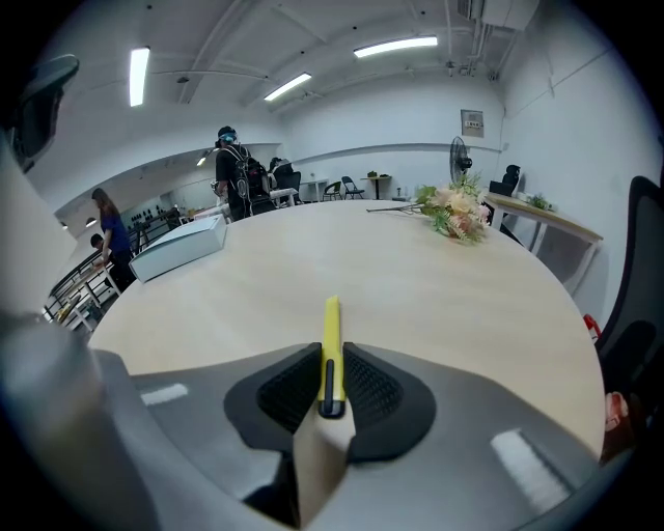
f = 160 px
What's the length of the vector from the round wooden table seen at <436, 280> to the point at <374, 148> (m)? That's roughly 4.524 m.
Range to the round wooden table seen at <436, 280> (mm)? Estimated at 162 mm.
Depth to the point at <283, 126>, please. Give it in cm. It's 398.1 cm away.
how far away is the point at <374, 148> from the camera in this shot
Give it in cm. Roughly 340.7 cm.
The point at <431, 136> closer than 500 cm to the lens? yep
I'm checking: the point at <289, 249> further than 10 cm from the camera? yep
